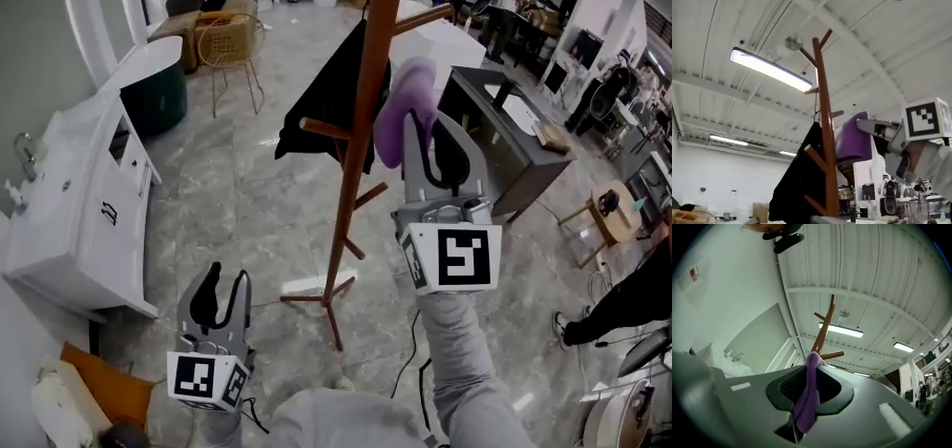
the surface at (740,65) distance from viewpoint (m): 2.010
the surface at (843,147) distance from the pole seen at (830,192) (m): 0.117
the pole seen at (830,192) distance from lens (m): 0.302
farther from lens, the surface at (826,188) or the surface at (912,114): surface at (826,188)
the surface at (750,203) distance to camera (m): 3.551
